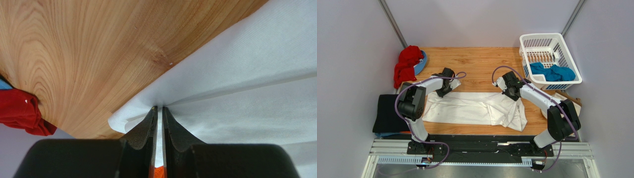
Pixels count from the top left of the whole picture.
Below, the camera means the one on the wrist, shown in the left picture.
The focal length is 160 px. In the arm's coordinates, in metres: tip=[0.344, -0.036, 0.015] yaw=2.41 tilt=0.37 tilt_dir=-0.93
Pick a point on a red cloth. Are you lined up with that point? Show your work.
Red cloth: pixel (19, 111)
Where the gripper would land: (161, 106)
Gap right in the image ≈ -0.233 m
Gap up in the image ≈ -0.087 m
Image right, in the arm's axes = (cos(yaw), sin(yaw)) = (cos(2.41), sin(2.41)) = (-0.744, 0.668)
Image up, in the arm's axes = (-sin(yaw), cos(yaw)) = (-0.668, -0.744)
Move = gap right × image right + gap up × image up = -0.233 × (-0.744, 0.668) + (-0.087) × (-0.668, -0.744) = (0.231, -0.091) m
Goal = tip + move = (0.344, -0.036) + (0.231, -0.091) = (0.575, -0.127) m
Length of the move = √(0.231² + (-0.091)²) = 0.248 m
Lined up (within 0.02 m)? 0.248 ≥ 0.02, so no
